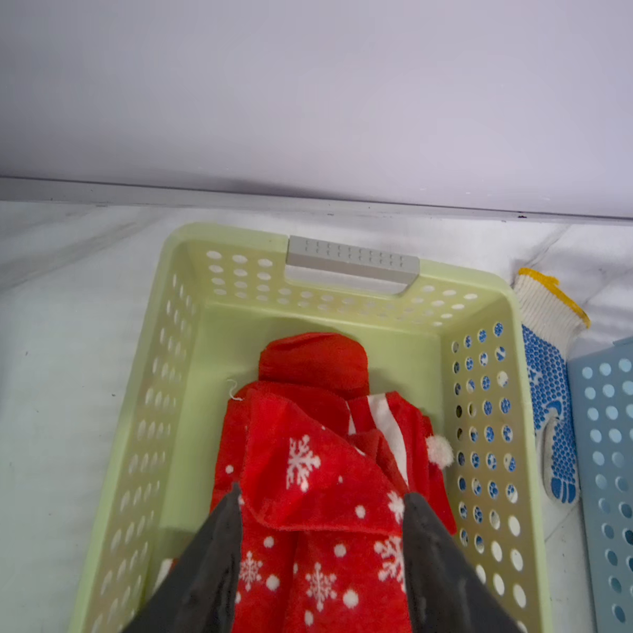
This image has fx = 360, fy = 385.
Would moving the gripper 400 mm in its pointing direction leave it still before the blue dotted glove at pixel (555,319)? Answer yes or no. No.
Along the tool's pointing axis, how far past the tip is the green basket at pixel (439,333)? A rough figure will do. 185 mm.
Looking at the image, is the green basket at pixel (439,333) situated on the gripper's left or right? Right.
I need to center on the blue dotted glove at pixel (555,319). Shift left or right? Right.
